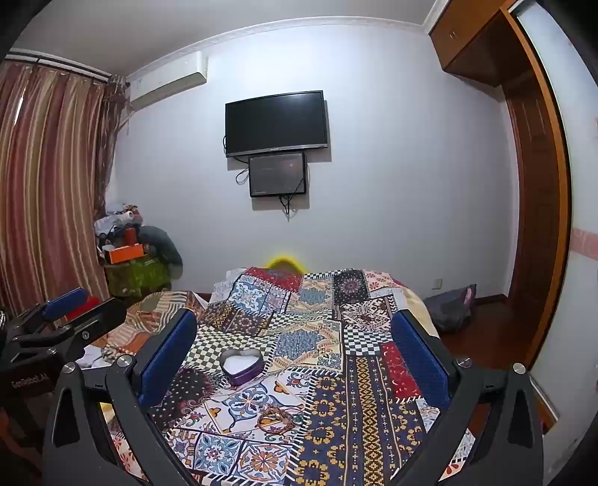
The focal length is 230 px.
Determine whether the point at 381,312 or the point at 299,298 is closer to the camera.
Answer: The point at 381,312
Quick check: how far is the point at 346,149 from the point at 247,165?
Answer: 72cm
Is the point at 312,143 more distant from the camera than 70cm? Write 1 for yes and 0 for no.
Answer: 1
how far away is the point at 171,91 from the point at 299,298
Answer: 204cm
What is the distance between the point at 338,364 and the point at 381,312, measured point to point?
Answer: 37cm
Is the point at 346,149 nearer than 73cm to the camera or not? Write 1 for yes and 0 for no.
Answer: 0
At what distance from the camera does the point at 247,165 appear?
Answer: 160cm
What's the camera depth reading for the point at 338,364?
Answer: 44cm
